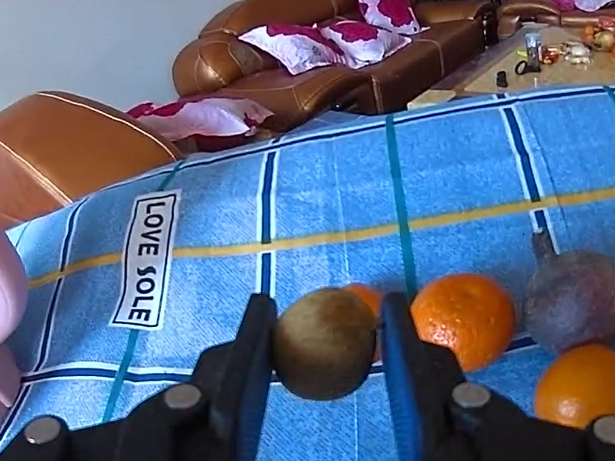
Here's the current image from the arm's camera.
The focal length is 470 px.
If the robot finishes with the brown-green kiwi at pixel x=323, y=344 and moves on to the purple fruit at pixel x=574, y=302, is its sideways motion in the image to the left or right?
right
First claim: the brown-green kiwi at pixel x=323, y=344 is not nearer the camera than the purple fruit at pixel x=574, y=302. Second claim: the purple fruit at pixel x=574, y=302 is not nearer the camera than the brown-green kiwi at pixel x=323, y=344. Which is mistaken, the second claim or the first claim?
the first claim
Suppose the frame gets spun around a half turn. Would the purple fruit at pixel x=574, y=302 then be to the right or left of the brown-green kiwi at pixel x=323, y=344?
left
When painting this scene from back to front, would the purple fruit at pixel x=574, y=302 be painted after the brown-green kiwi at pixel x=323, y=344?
no
